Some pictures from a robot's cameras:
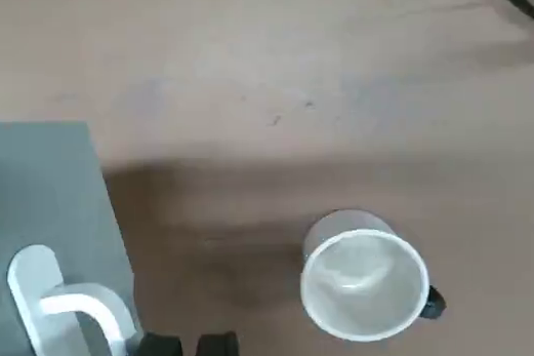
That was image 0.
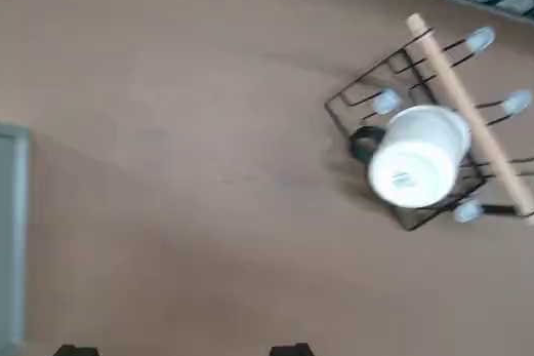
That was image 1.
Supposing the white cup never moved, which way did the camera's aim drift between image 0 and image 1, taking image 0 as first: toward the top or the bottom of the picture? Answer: The bottom
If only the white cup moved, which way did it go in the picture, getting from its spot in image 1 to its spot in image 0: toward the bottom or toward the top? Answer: Toward the bottom
